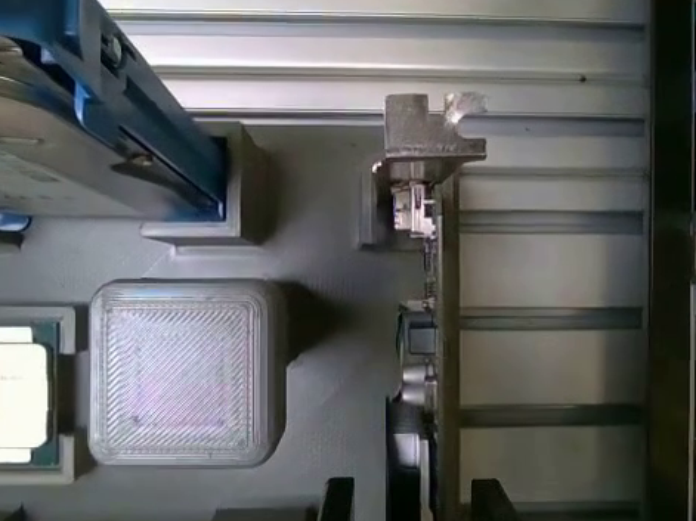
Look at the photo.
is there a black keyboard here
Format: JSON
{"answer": false}
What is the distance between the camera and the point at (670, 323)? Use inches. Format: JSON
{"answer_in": 8.5}
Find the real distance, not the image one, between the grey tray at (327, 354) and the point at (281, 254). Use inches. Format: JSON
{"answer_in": 1.7}
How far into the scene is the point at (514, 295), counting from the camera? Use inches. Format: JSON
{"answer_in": 9.3}
